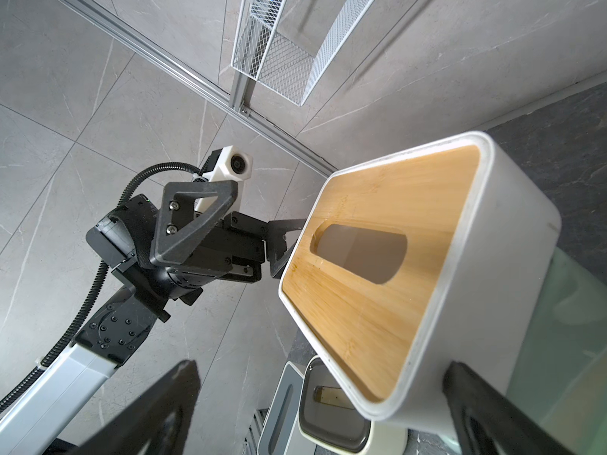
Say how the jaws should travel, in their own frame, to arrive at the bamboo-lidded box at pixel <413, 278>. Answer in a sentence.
That's 3.6 centimeters right, 2.2 centimeters up and 2.5 centimeters forward.

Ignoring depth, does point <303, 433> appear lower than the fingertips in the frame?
Yes.

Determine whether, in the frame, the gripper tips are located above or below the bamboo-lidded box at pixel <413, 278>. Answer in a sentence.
The gripper tips appear below the bamboo-lidded box at pixel <413, 278> in the frame.

